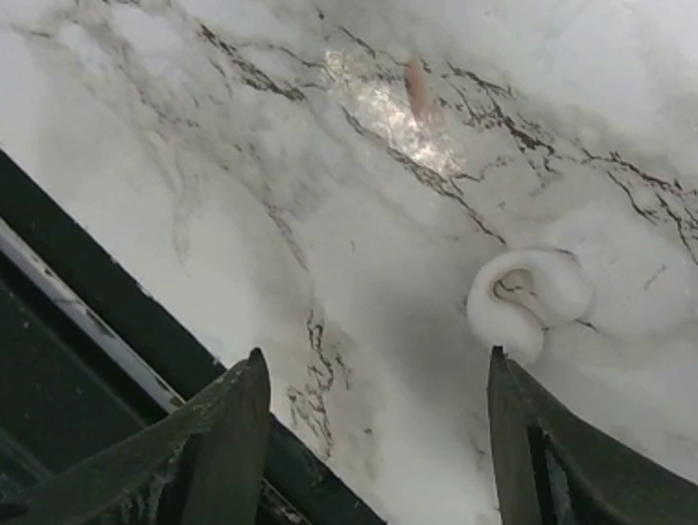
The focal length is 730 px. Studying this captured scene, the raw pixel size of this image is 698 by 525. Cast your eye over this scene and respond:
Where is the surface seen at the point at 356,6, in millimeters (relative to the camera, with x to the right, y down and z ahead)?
(2, -56, 161)

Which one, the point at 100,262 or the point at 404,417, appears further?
the point at 100,262

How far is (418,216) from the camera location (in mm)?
169

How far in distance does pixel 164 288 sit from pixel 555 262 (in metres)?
0.10

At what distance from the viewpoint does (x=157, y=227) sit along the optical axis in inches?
7.72

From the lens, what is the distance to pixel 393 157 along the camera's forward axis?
0.549 ft

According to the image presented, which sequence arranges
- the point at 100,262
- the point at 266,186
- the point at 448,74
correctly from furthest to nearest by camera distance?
the point at 100,262 > the point at 266,186 > the point at 448,74

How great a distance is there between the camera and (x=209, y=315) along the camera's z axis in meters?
0.20

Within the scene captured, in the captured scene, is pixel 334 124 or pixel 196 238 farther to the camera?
pixel 196 238

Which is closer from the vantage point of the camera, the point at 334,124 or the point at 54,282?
the point at 334,124

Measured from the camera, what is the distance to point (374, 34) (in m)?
0.16

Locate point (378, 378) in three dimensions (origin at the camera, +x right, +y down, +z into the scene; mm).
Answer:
(8, 30, 184)

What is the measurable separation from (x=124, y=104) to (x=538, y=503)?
14.6 cm

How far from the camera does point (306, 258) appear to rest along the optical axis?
0.18 meters

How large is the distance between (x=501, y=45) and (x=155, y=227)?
101 millimetres

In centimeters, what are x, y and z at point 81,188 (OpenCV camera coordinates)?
(-7.2, -2.0, 20.2)

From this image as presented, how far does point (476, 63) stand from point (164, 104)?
0.260 ft

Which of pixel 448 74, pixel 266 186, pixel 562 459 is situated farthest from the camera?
pixel 266 186

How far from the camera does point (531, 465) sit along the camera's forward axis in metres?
0.10

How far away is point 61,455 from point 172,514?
15.6cm

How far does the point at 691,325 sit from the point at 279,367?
10.3cm

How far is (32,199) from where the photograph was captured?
210mm

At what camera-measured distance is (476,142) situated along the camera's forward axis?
15.9 centimetres
